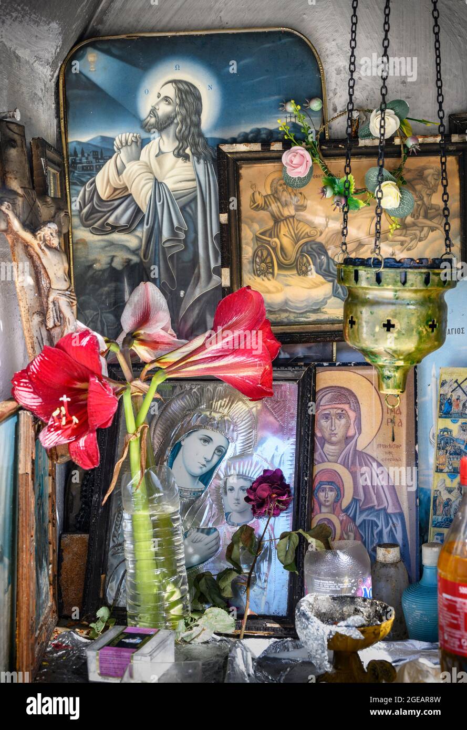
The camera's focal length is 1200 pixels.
> Give an estimate of the overall length of the blue plastic bottle near [423, 598]. Use cm. Round it. Write numbers in words.
eleven centimetres
> Can I get the width of the black wooden picture frame near [299, 503]? Use cm. Round it. Write numbers in words.
thirty-one centimetres
> Compare the real-world size of the brass lamp holder near [394, 313] and the green flower stem near [143, 541]. Which is larger?
the green flower stem
> The brass lamp holder near [394, 313] less wide than 20 centimetres?
yep
> What is the direct line distance between the blue plastic bottle near [423, 598] and the green flower stem near [143, 541]? Use cm. Round it. Write numbers in words.
thirty-three centimetres
> At what distance from the camera does the black wooden picture frame near [299, 503] appear? Use cm. Round it. Write numbers in words.
one hundred forty-three centimetres
> what depth is the blue plastic bottle near [423, 598] at
Use cm. Round it. Write numbers in words.
one hundred thirty-seven centimetres
